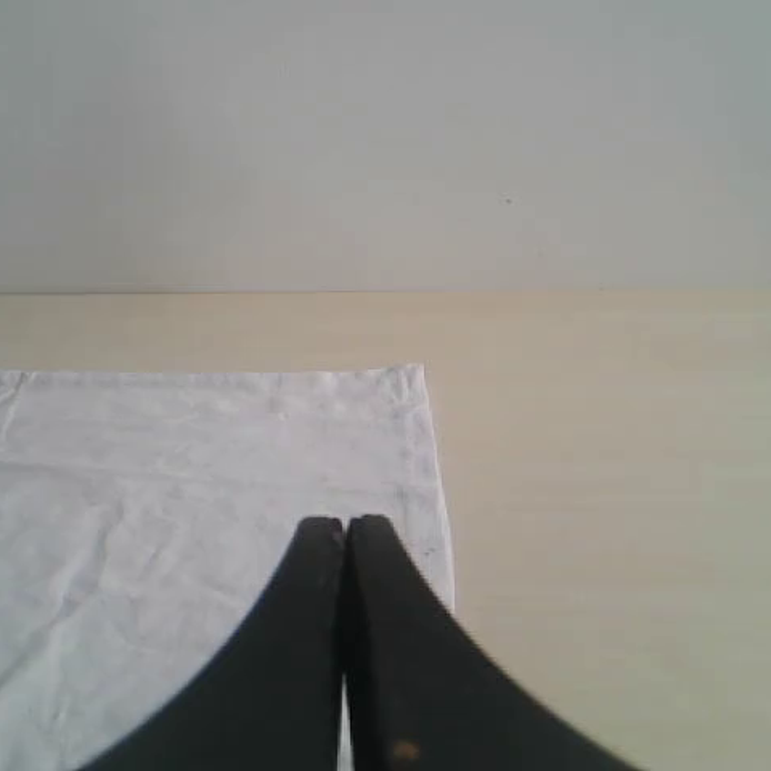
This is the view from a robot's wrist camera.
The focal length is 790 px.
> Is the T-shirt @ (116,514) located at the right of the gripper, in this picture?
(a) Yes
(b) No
b
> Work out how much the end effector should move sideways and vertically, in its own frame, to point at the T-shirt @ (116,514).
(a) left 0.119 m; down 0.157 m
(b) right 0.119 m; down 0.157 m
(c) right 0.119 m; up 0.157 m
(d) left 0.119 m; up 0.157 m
a
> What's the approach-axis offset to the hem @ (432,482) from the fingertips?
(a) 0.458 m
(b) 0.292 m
b
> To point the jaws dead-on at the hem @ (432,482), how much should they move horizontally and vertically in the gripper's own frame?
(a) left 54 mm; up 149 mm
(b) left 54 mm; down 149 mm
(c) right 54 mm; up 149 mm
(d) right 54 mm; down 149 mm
d
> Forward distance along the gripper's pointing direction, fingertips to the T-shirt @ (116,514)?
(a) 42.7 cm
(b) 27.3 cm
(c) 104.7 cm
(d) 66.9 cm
b
